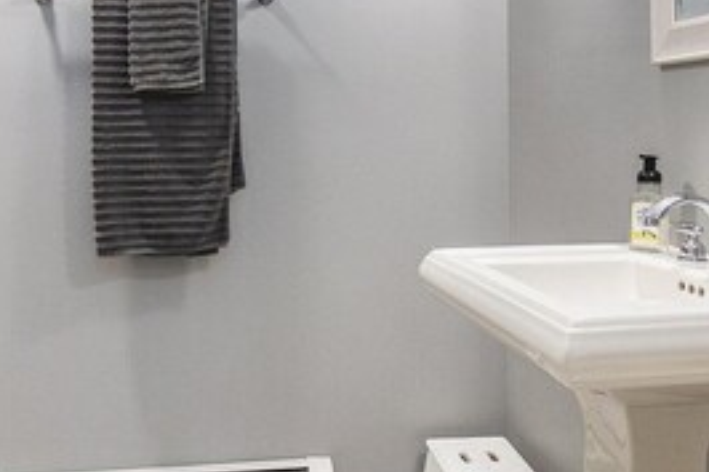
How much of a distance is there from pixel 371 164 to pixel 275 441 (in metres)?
0.88

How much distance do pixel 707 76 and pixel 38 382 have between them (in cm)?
186

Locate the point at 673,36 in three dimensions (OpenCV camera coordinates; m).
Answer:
(0.64, -0.41, 1.55)

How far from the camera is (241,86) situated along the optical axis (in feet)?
7.10

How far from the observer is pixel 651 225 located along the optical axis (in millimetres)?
1552

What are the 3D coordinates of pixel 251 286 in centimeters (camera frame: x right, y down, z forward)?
(-32, 14, 223)

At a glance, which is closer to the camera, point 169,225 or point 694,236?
point 694,236

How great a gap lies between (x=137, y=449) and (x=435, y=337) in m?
0.95

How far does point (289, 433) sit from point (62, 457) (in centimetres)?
66

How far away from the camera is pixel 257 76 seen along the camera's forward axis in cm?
217

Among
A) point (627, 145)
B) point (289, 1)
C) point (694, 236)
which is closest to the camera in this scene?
point (694, 236)

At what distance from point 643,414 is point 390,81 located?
4.26ft

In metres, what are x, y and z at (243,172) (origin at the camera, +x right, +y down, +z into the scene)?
(-0.33, -0.19, 2.16)

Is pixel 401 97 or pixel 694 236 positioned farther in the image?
pixel 401 97

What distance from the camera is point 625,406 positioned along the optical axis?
1.23m

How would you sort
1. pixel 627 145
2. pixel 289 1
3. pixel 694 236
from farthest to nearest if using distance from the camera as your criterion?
pixel 289 1
pixel 627 145
pixel 694 236

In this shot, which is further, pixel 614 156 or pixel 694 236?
pixel 614 156

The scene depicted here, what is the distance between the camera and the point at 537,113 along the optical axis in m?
2.17

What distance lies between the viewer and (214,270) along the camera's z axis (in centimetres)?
220

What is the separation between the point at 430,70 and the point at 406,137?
0.22 meters

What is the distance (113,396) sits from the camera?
7.10 feet

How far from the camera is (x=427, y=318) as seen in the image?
2.34m

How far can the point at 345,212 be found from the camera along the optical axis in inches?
89.1
